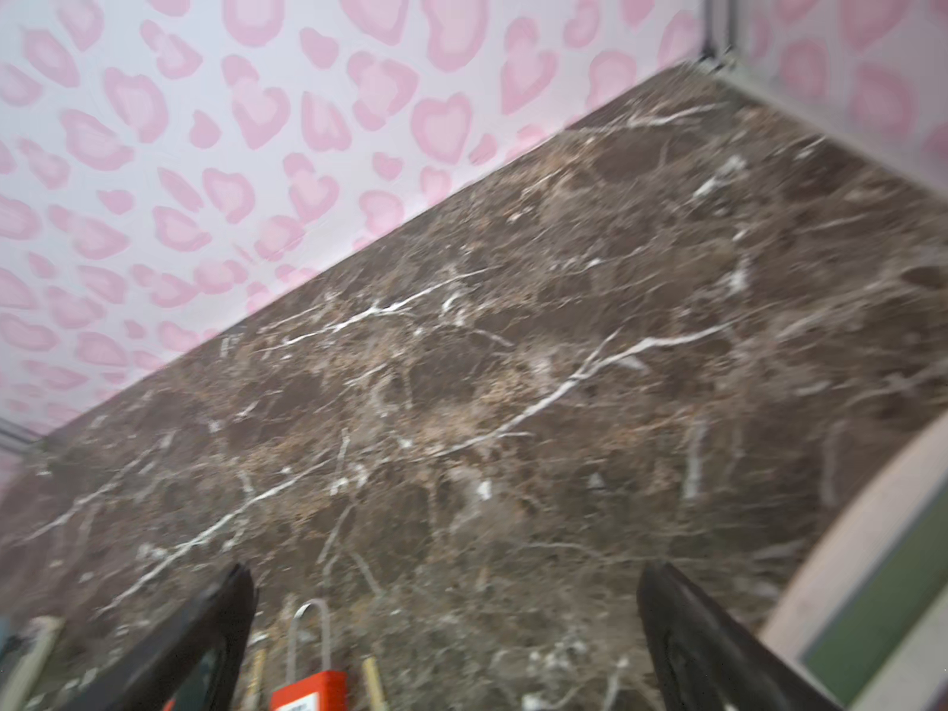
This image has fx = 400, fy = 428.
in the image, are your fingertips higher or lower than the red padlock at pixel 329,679 The fingertips are higher in the image.
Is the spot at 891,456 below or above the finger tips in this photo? The spot at 891,456 appears above the finger tips in the photo.
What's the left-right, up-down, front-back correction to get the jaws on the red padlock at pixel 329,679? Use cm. Should be 6.2 cm to the left, 16.4 cm down and 6.2 cm forward.
